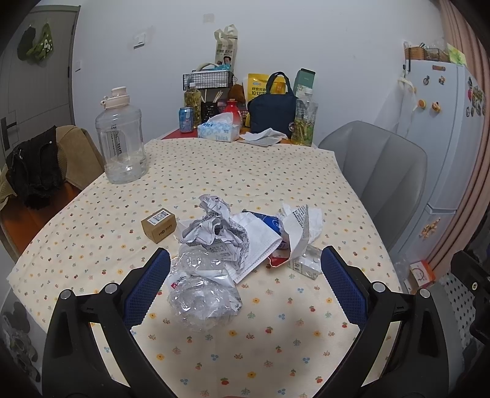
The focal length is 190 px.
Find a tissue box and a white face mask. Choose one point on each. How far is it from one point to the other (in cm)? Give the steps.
Tissue box: pixel (218, 131), depth ≈ 63.1 cm
White face mask: pixel (255, 242), depth ≈ 20.9 cm
Difference in the image plane ≈ 29.8 cm
Depth difference = 63.1 - 20.9 = 42.2 cm
Straight-line distance = sqrt(difference in the image plane^2 + depth difference^2) = sqrt(29.8^2 + 42.2^2) = 51.7 cm
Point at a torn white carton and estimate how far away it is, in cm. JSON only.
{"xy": [301, 227], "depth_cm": 20.4}
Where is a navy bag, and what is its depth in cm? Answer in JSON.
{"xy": [271, 111], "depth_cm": 71.0}
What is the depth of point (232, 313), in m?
0.159
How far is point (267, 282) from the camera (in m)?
0.209
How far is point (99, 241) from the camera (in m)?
0.230
